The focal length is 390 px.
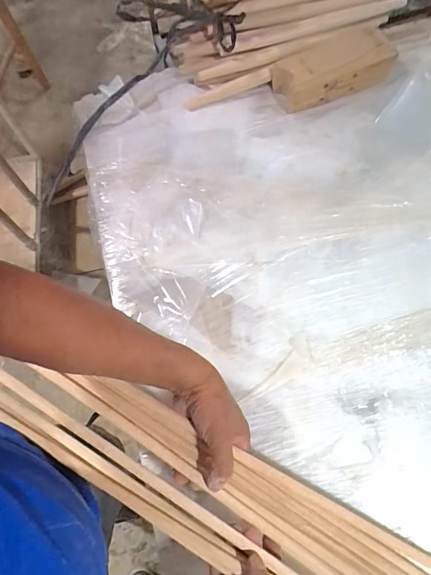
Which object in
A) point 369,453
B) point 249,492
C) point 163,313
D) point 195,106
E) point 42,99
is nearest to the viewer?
point 249,492

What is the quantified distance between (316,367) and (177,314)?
0.714 feet

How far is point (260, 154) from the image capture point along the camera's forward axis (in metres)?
0.69

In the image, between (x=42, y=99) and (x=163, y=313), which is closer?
(x=163, y=313)

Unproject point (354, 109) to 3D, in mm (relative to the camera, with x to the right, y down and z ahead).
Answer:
(252, -324, 710)

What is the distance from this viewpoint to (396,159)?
67.6cm

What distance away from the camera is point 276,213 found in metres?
0.65

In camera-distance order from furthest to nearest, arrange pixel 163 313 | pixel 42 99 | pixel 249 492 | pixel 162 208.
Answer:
pixel 42 99
pixel 162 208
pixel 163 313
pixel 249 492

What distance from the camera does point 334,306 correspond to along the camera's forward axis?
58.3 centimetres

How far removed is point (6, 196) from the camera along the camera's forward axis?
142.6 centimetres

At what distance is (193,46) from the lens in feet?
2.37

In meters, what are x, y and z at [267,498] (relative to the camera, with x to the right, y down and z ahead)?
(0.059, 0.242, 0.448)

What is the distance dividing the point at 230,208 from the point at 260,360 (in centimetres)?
25.6

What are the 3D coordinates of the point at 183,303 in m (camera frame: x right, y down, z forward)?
(-0.050, 0.024, 0.599)

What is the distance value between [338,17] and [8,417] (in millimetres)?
850

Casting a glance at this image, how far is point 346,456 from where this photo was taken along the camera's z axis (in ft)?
1.68

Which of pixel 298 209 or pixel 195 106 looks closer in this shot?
pixel 298 209

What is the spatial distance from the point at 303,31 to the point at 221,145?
264 mm

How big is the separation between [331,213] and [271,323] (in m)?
0.21

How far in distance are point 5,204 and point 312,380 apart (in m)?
1.32

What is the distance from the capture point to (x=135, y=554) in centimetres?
114.4

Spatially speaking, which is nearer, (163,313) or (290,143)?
(163,313)

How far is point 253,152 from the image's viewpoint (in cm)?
69.2
